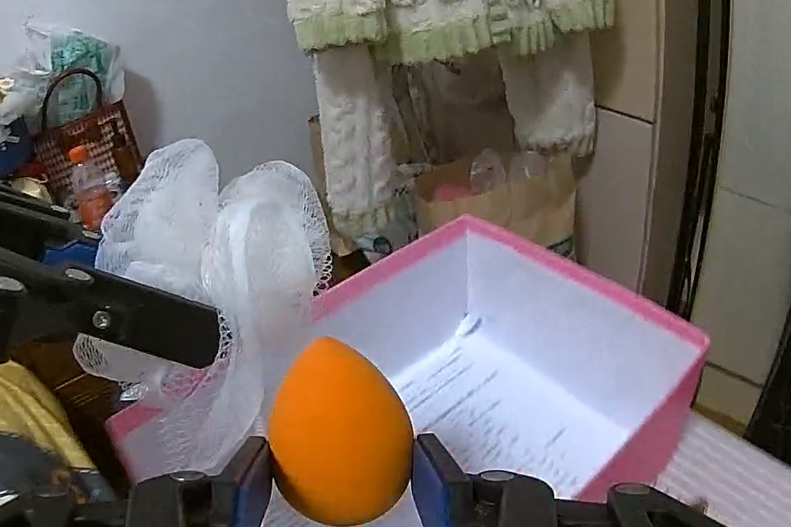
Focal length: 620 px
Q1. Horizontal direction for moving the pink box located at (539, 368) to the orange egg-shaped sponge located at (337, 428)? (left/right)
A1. left

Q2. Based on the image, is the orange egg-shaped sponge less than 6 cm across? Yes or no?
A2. yes

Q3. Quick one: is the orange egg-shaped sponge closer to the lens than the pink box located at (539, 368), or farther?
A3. closer

